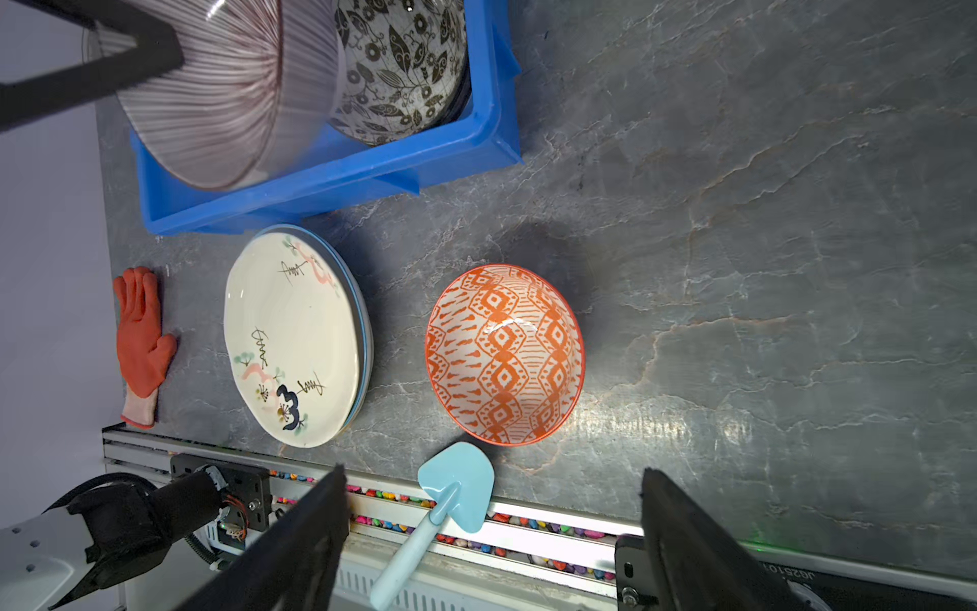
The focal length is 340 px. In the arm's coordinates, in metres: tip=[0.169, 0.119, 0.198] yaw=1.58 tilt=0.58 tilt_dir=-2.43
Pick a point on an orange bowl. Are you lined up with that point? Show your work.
Orange bowl: at (504, 344)
Spot straight below the gripper: (574, 371)
Gap right in the picture ≈ -0.064 m
Gap up in the picture ≈ 0.006 m
Picture right, in the arm's axes = (cos(yaw), sin(yaw)) = (cos(1.58), sin(1.58)) = (-0.009, 1.000)
Picture up, in the arm's axes = (-sin(yaw), cos(yaw)) = (-1.000, -0.009)
Move = gap right · picture right + gap up · picture up = -0.064 · (-0.009, 1.000) + 0.006 · (-1.000, -0.009) = (-0.005, -0.064) m
Target = tip + move = (0.169, 0.119) + (-0.005, -0.064) = (0.164, 0.055) m
Distance to move = √((-0.005)² + (-0.064)²) = 0.064 m
Lined up (within 0.02 m)? 0.064 ≥ 0.02, so no
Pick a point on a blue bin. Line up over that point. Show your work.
Blue bin: at (344, 172)
Spot straight below the gripper: (574, 371)
Gap right in the picture ≈ -0.143 m
Gap up in the picture ≈ 0.122 m
Picture right, in the arm's axes = (cos(yaw), sin(yaw)) = (cos(1.58), sin(1.58)) = (-0.009, 1.000)
Picture up, in the arm's axes = (-sin(yaw), cos(yaw)) = (-1.000, -0.009)
Move = gap right · picture right + gap up · picture up = -0.143 · (-0.009, 1.000) + 0.122 · (-1.000, -0.009) = (-0.121, -0.144) m
Target = tip + move = (0.169, 0.119) + (-0.121, -0.144) = (0.048, -0.025) m
Distance to move = √((-0.121)² + (-0.144)²) = 0.188 m
Lined up already (within 0.02 m)? 0.188 ≥ 0.02, so no
